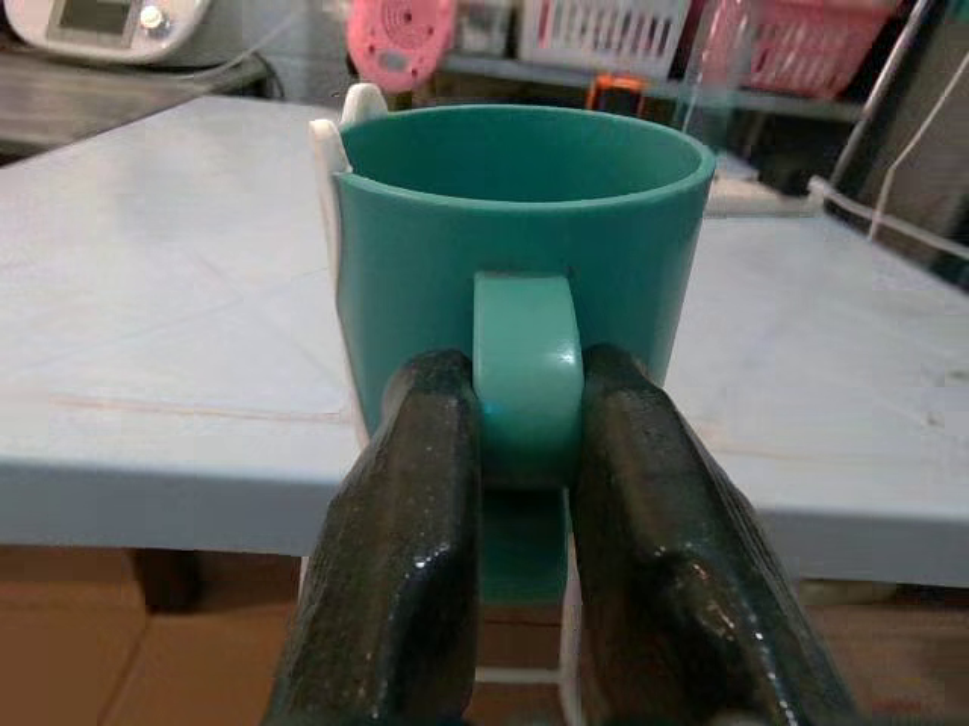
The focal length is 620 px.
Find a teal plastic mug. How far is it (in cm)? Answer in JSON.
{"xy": [512, 235], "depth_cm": 9.1}
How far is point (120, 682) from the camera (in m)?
0.857
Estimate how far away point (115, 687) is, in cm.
85.1
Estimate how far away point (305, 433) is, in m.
0.241
